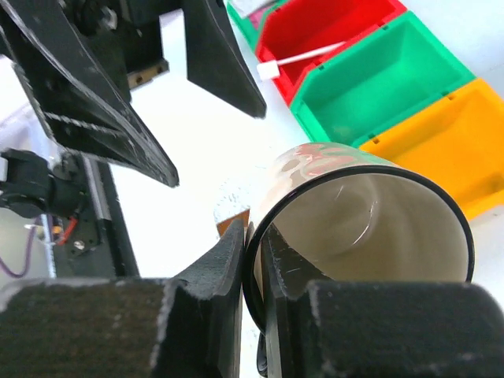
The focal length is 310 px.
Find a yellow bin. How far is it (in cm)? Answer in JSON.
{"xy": [450, 142], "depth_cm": 38.6}
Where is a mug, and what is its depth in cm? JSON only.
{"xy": [363, 216], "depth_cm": 18.7}
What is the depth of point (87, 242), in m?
0.52
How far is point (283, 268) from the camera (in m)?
0.09
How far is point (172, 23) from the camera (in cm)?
62.1
